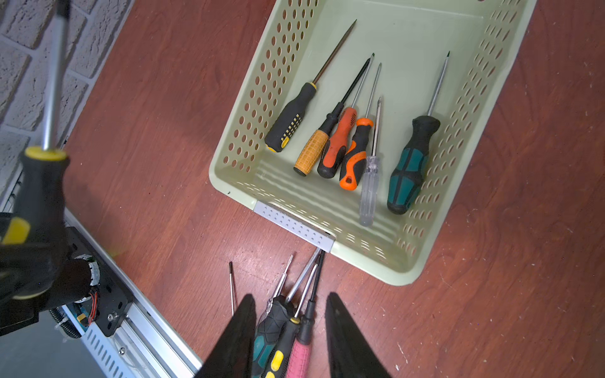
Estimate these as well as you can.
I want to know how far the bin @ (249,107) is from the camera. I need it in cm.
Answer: Somewhere near 24.3cm.
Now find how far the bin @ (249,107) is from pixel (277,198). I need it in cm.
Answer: Around 10.5cm.
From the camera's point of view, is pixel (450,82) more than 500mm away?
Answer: no
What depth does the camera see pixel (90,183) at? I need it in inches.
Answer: It's roughly 16.2in from the lens.
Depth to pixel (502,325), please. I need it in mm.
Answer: Estimated at 206mm.
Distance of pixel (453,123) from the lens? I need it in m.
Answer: That's 0.207m.
